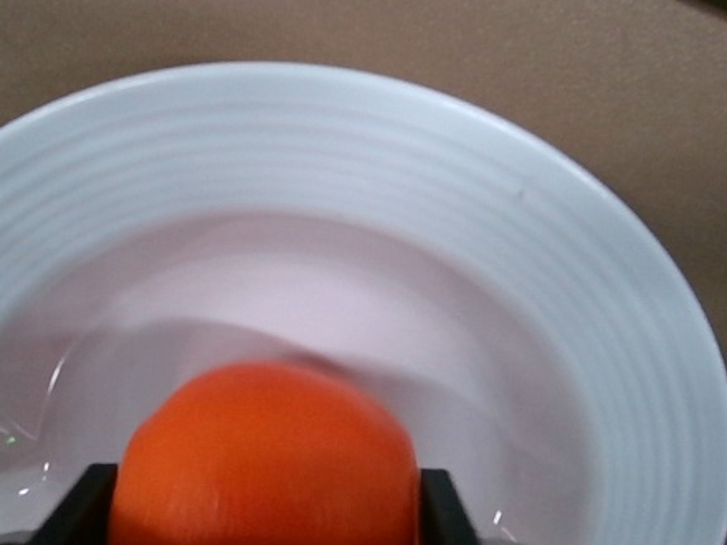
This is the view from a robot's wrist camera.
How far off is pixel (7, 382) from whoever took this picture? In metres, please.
0.153 m.
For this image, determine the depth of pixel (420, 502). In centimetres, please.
14.9 cm.
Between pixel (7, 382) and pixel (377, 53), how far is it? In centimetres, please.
12.0 cm.
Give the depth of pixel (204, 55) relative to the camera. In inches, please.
5.6 in.
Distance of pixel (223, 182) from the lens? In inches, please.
5.4 in.
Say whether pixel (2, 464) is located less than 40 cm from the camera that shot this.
Yes.
